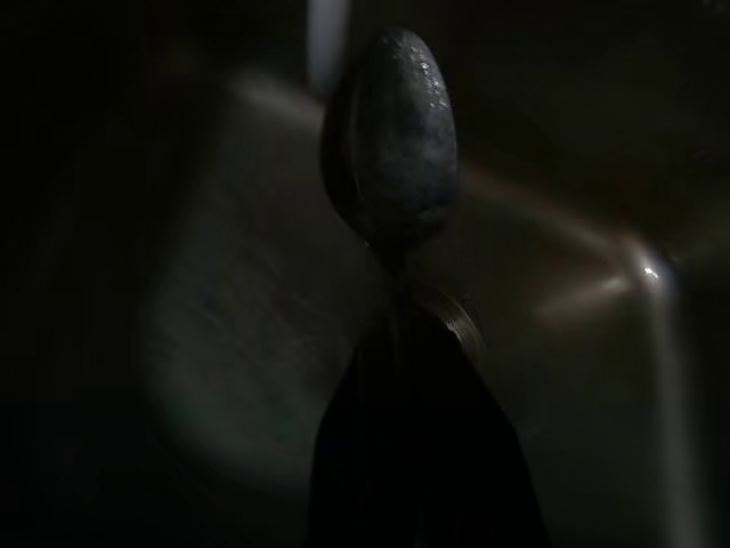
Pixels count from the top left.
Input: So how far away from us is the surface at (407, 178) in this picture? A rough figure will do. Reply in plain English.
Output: The depth is 12 cm.
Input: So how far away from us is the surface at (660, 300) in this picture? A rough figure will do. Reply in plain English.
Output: The depth is 37 cm.
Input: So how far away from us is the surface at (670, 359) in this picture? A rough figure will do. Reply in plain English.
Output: The depth is 36 cm.
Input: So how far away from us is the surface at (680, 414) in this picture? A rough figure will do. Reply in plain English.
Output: The depth is 35 cm.
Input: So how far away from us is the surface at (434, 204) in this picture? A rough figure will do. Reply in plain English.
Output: The depth is 12 cm.
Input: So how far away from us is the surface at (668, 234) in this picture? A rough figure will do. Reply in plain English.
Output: The depth is 36 cm.
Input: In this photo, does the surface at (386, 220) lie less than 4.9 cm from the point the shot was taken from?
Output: no
